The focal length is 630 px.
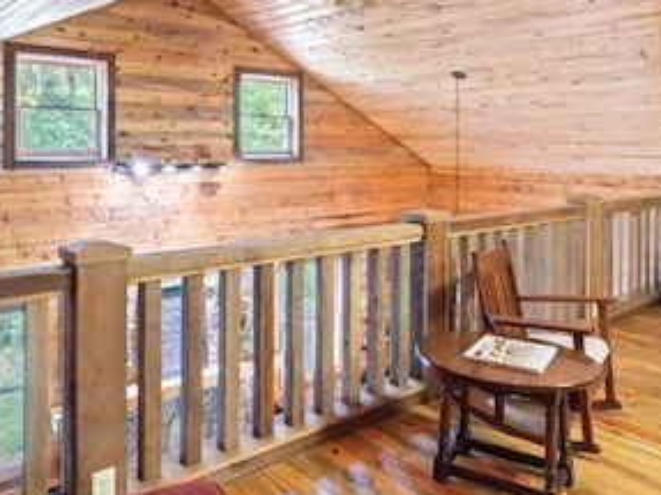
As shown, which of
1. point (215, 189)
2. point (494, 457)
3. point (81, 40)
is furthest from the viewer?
point (215, 189)

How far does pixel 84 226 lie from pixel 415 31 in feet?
10.6

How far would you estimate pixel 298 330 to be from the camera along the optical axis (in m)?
2.81

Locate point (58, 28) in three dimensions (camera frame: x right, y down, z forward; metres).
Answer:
(-2.22, -1.80, 5.10)

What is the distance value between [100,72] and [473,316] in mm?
3833

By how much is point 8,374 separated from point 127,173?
75.2 inches

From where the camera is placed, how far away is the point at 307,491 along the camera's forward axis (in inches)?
102

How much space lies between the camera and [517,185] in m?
6.93

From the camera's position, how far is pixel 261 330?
2668 mm

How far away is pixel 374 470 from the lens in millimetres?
2747

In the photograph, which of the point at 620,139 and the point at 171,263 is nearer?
the point at 171,263

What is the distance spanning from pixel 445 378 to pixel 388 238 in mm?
744

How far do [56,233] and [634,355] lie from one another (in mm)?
4463

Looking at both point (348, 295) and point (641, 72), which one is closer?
point (348, 295)

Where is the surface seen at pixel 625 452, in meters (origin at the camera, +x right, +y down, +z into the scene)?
(1.32, 0.91, 2.90)

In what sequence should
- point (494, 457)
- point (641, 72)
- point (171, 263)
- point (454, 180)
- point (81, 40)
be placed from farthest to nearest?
point (454, 180)
point (81, 40)
point (641, 72)
point (494, 457)
point (171, 263)

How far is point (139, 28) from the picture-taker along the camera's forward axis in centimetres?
549

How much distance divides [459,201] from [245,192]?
2809mm

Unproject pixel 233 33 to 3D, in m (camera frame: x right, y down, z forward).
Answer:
(-0.95, -2.11, 6.07)

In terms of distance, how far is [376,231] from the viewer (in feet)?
9.80

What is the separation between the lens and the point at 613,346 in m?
4.29

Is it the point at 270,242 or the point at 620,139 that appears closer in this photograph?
the point at 270,242

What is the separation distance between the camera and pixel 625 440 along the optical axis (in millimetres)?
3003
